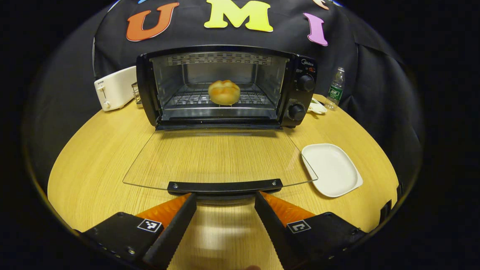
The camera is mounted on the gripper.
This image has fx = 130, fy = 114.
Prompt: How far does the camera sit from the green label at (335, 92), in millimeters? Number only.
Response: 364

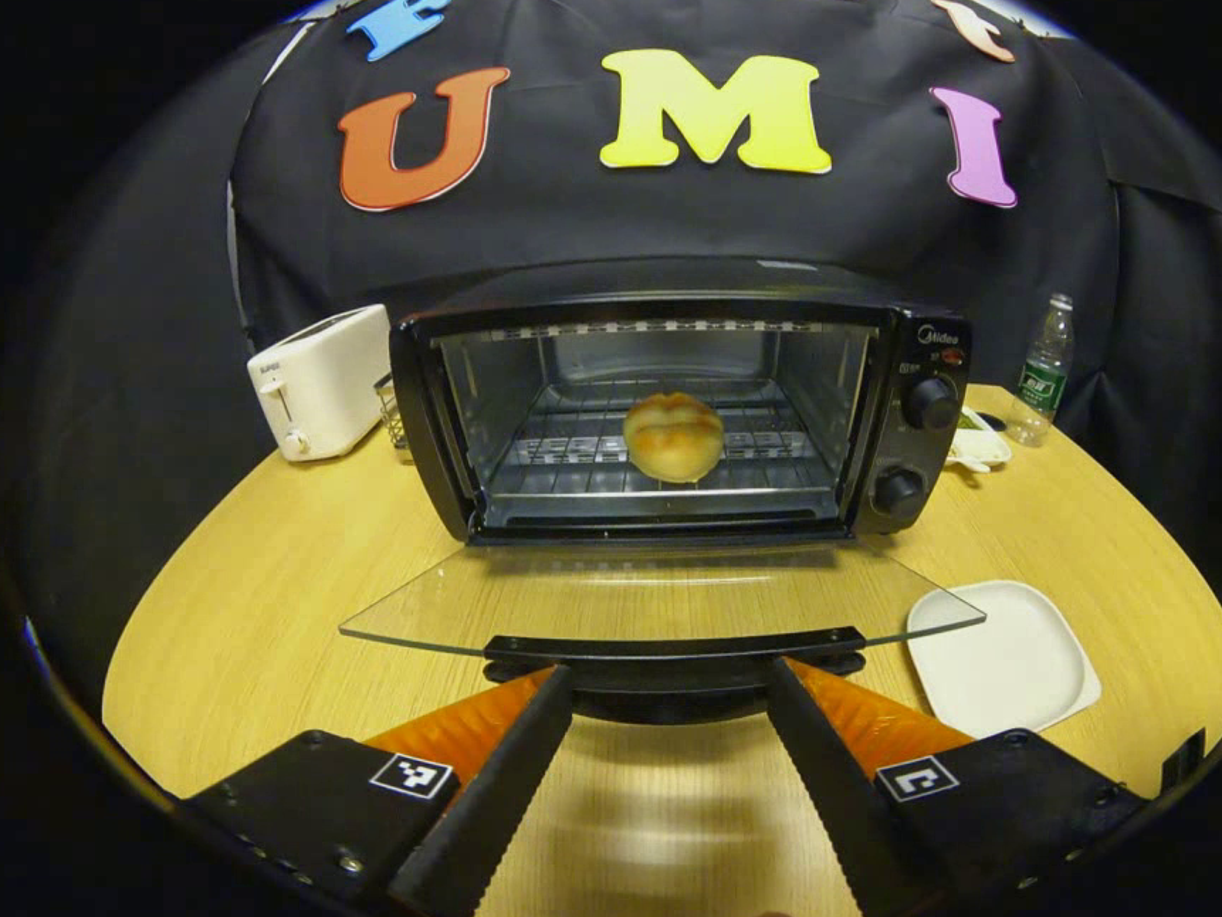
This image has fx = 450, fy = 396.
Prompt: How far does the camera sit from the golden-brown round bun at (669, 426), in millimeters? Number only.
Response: 287

